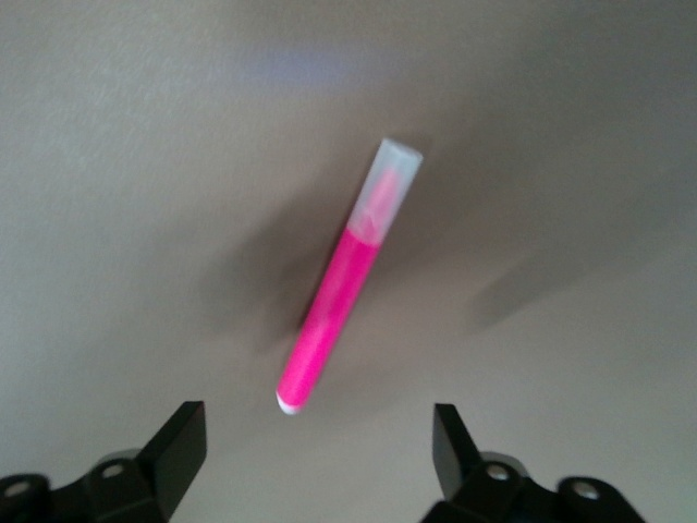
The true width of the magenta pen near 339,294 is 1.7 centimeters.
